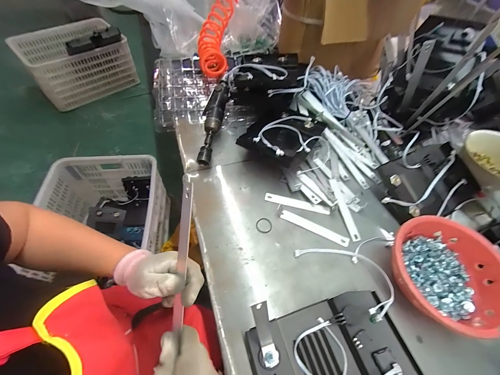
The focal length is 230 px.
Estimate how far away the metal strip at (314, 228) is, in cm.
45.9
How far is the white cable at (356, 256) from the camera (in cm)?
40.3
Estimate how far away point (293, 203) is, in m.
0.48
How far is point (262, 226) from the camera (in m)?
0.45
